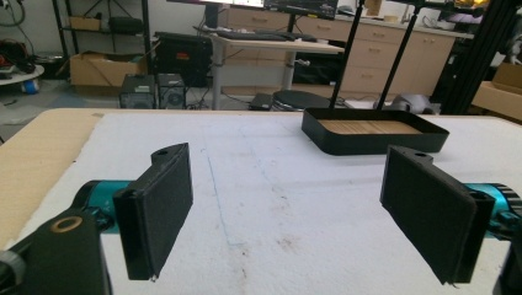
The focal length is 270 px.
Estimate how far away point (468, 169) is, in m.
0.350
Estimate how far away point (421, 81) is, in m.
3.049
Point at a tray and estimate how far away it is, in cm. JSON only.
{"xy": [349, 137], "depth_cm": 32.9}
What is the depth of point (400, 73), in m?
2.932
